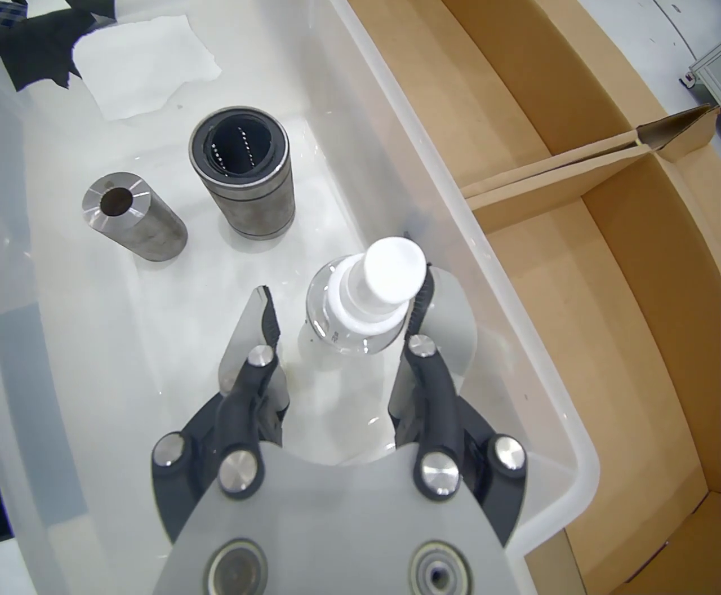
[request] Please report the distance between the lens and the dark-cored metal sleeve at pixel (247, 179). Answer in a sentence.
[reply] The camera's distance to the dark-cored metal sleeve at pixel (247, 179) comes out to 13.6 cm.
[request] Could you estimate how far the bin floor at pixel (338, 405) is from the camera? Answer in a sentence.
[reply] From the lens, the bin floor at pixel (338, 405) is about 18.3 cm away.
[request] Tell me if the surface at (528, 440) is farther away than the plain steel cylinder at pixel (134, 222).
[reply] No
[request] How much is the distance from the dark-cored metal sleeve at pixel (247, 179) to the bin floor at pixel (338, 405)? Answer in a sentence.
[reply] The distance separating the dark-cored metal sleeve at pixel (247, 179) and the bin floor at pixel (338, 405) is roughly 15.0 cm.
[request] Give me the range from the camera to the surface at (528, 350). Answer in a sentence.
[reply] The distance between the lens and the surface at (528, 350) is 10.5 cm.
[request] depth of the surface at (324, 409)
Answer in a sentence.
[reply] In camera coordinates, the surface at (324, 409) has a depth of 18.1 cm.
